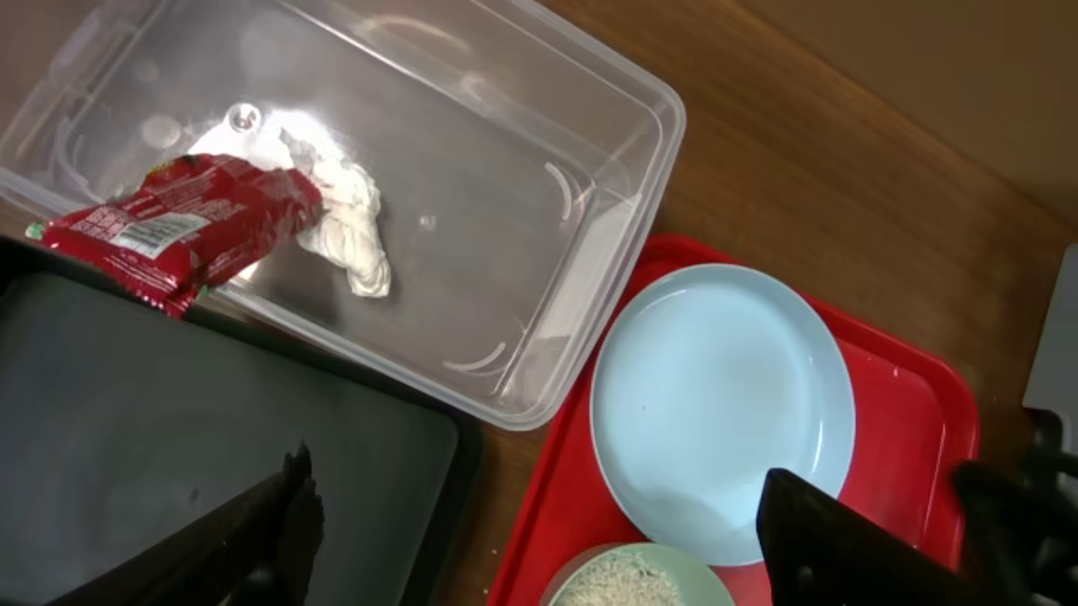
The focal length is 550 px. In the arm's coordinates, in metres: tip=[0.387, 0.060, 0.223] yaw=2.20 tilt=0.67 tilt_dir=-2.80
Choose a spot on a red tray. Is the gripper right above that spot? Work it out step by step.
Red tray: at (918, 426)
Going straight down, the gripper lands at: (448, 432)
Error right in the picture ≈ 0.339 m
Error up in the picture ≈ 0.003 m
Picture right, in the arm's axes = (cos(yaw), sin(yaw)) = (cos(2.20), sin(2.20)) = (-0.589, 0.808)
Picture up, in the arm's axes = (-sin(yaw), cos(yaw)) = (-0.808, -0.589)
Move = error right · picture right + error up · picture up = 0.339 · (-0.589, 0.808) + 0.003 · (-0.808, -0.589) = (-0.202, 0.272) m
Goal = tip + move = (0.387, 0.060) + (-0.202, 0.272) = (0.185, 0.332) m
Length of the move = √((-0.202)² + 0.272²) = 0.339 m
Lined up (within 0.02 m)? 0.339 ≥ 0.02, so no
